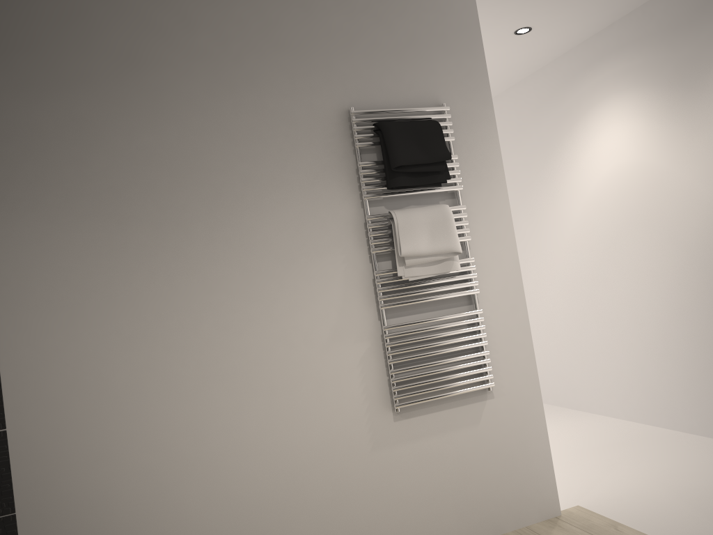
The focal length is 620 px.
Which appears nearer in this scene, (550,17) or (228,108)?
(228,108)

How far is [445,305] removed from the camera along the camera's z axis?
2.69m

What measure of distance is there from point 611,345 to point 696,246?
1.00 meters

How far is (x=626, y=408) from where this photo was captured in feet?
13.5

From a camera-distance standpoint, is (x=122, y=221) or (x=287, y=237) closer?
(x=122, y=221)

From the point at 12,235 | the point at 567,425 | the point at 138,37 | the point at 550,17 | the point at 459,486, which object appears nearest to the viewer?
the point at 12,235

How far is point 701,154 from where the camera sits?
336 centimetres

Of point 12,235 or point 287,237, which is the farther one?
point 287,237

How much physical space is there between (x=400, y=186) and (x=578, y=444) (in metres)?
2.23

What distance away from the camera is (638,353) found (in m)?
3.96

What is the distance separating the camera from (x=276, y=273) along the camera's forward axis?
2459mm

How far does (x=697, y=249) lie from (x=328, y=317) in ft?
7.39

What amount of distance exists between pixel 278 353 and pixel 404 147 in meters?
0.98

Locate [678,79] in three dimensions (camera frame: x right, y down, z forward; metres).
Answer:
(1.80, -0.94, 3.44)

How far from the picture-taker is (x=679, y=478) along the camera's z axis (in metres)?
2.99

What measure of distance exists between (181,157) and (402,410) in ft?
4.46

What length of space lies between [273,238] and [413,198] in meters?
0.65

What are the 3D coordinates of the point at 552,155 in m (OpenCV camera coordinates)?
(1.44, -0.67, 4.52)

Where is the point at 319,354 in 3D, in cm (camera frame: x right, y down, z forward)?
(-15, 43, 248)

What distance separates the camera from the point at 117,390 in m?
2.22

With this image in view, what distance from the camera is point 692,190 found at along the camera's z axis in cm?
344

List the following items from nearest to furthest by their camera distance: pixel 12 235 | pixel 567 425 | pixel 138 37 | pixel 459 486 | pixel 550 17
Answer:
pixel 12 235, pixel 138 37, pixel 459 486, pixel 550 17, pixel 567 425

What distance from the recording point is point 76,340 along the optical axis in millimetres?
2196
